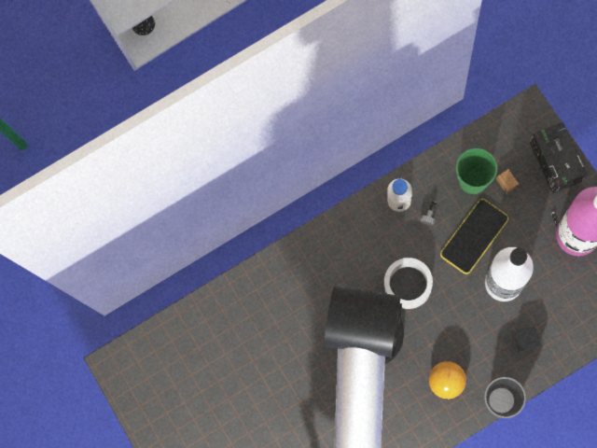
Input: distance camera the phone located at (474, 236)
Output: 2.55 m
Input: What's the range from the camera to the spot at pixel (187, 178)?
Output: 2.65 m
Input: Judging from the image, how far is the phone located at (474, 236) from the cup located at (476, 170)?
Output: 0.14 m
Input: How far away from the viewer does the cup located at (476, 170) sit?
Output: 2.58 m
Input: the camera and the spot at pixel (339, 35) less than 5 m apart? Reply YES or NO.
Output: YES
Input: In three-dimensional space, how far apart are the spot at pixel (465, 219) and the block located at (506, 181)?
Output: 0.12 m
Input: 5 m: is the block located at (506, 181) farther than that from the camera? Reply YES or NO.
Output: NO
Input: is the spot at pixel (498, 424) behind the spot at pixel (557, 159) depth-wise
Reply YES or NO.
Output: YES
